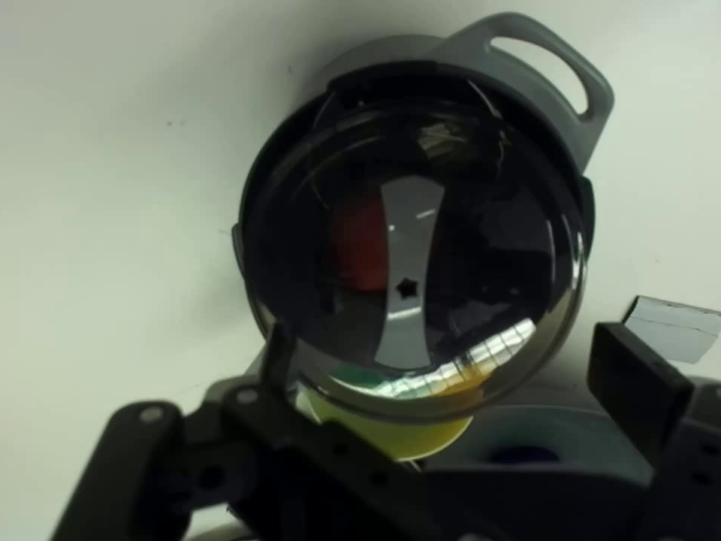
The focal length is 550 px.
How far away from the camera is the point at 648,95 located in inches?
9.84

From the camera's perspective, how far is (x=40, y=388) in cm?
33.2

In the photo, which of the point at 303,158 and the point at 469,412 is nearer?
the point at 303,158

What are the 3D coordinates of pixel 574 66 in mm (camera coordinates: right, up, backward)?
(61, 58, -160)

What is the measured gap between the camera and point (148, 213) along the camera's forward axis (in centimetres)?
27.3

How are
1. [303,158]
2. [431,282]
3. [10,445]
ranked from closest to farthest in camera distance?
[303,158] → [431,282] → [10,445]

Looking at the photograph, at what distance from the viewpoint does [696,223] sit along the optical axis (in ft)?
0.930

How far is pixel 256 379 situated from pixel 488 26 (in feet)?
0.380

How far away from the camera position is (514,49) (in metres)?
0.238

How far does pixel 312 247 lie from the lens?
0.188 m

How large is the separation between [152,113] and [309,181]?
0.381 feet

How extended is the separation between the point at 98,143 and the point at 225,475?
19.8 centimetres

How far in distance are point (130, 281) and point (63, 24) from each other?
0.129m

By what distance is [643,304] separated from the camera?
307mm

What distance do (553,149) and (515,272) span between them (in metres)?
0.042

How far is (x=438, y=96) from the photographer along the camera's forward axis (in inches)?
6.40

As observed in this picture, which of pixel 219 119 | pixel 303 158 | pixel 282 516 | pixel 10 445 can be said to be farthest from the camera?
pixel 10 445

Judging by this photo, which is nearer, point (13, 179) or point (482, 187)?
point (482, 187)

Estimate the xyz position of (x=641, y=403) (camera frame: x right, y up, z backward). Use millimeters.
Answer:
(68, -32, -137)

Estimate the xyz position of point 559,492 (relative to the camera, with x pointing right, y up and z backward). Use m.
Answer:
(0.033, -0.037, -0.092)

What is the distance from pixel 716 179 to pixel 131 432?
28.2 centimetres

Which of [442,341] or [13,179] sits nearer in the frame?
[442,341]

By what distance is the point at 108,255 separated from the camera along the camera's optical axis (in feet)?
0.935
